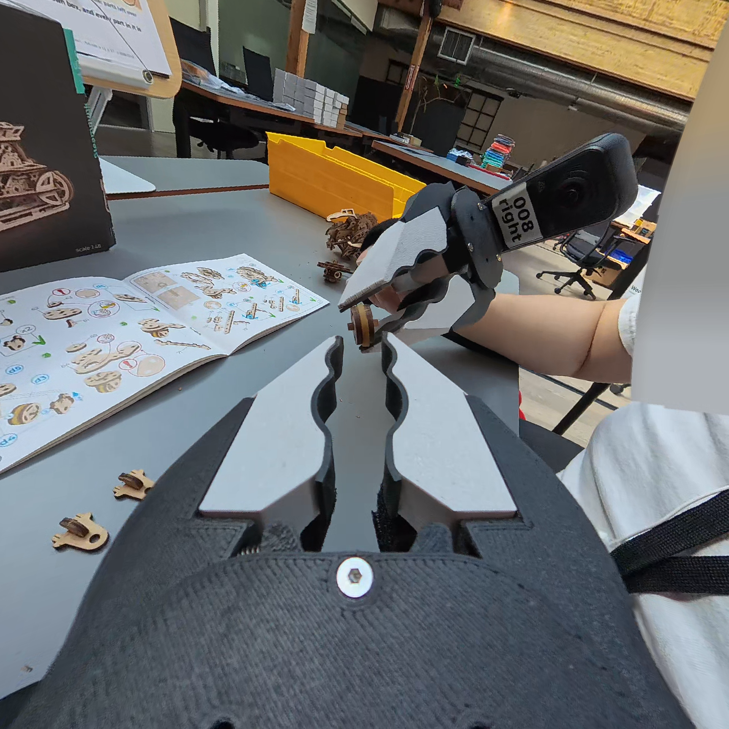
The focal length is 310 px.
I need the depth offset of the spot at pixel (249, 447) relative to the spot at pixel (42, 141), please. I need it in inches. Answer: -6.3 inches
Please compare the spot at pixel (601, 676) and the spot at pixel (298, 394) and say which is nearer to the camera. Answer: The spot at pixel (601, 676)
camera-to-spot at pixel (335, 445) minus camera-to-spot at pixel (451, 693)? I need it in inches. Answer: 7.3 inches
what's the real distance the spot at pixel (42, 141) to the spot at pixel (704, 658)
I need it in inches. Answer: 19.7 inches
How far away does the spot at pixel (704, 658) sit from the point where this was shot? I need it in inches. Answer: 4.8 inches
